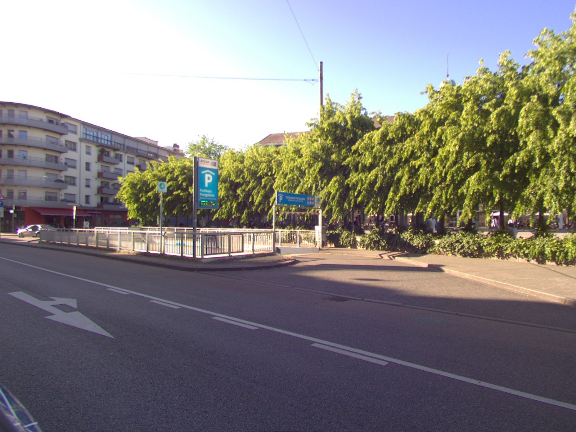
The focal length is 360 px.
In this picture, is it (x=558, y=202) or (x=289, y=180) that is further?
(x=289, y=180)

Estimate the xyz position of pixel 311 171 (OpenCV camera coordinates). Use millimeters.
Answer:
(1403, -2536, 21095)

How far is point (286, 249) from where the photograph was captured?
68.1 ft

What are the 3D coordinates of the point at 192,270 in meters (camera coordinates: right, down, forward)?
(-3.21, 1.80, 12.09)

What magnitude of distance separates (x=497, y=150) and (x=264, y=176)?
16.6m

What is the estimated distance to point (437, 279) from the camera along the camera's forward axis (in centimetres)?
1007

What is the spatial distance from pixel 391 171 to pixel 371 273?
7246mm

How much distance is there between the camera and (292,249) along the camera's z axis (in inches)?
807

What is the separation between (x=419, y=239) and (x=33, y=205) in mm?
55726

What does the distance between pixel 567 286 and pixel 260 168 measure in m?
21.2

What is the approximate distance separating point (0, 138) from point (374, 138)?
57986mm

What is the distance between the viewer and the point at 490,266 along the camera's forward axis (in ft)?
39.0

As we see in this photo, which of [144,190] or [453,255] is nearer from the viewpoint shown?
[453,255]

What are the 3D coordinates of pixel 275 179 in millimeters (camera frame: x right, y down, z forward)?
(-926, -2615, 26360)

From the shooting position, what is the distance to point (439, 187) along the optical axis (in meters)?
14.9

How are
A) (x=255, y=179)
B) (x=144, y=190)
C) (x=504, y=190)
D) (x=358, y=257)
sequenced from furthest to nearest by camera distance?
(x=144, y=190) → (x=255, y=179) → (x=358, y=257) → (x=504, y=190)

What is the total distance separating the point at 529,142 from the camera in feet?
41.0

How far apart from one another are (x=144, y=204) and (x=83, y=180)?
113 ft

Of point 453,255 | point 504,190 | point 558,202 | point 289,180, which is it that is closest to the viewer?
point 558,202

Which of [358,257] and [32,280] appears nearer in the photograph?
[32,280]

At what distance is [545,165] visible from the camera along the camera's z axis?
39.1ft

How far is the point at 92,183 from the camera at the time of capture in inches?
2488

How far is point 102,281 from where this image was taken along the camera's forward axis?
377 inches
